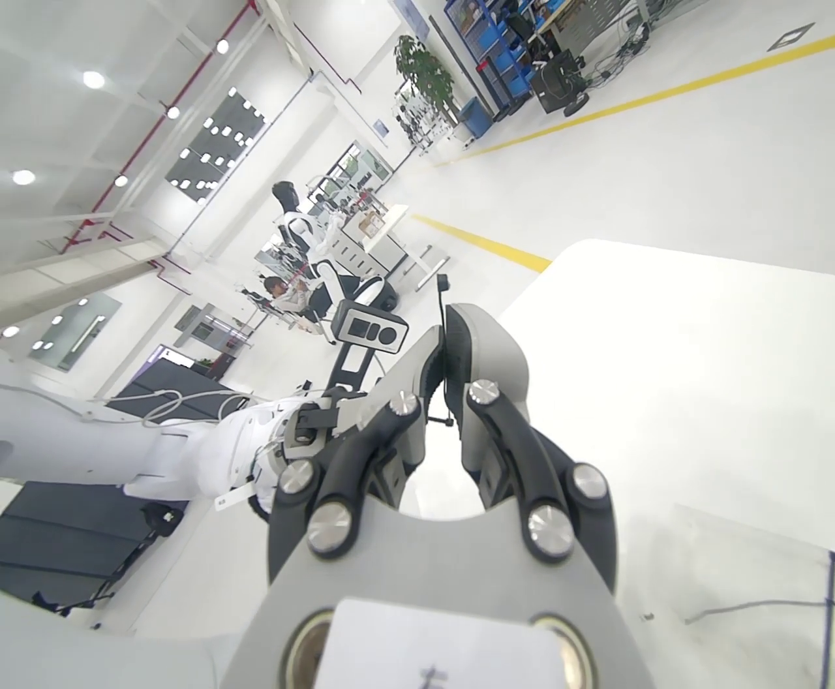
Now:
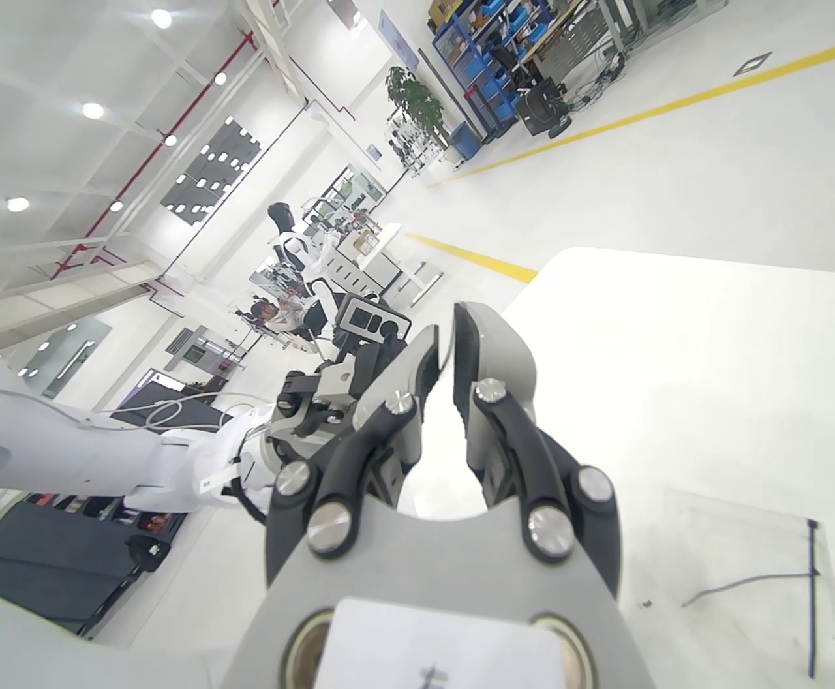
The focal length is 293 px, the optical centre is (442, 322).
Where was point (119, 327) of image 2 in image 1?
[129, 303]
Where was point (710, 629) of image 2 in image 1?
[713, 649]
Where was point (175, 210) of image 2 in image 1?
[179, 186]
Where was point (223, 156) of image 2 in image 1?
[227, 130]
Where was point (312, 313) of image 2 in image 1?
[317, 295]
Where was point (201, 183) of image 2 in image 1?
[205, 157]
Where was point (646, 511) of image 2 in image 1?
[652, 524]
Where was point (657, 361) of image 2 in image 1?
[673, 366]
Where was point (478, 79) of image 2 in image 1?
[491, 51]
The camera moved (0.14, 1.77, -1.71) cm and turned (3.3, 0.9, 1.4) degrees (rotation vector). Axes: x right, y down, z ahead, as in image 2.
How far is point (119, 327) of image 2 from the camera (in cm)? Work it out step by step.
Same point in image 1: (129, 303)
Lens distortion: small
With the camera's turn undone = (129, 303) rotated by (-3.3, -0.9, -1.4) degrees = (119, 328)
Parallax in y = 328 - 327 = 1 px, too small to triangulate
Estimated depth ≈ 592.6 cm
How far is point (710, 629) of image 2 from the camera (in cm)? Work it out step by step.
Same point in image 1: (713, 649)
Lens distortion: too large to triangulate
Estimated depth ≈ 22.9 cm
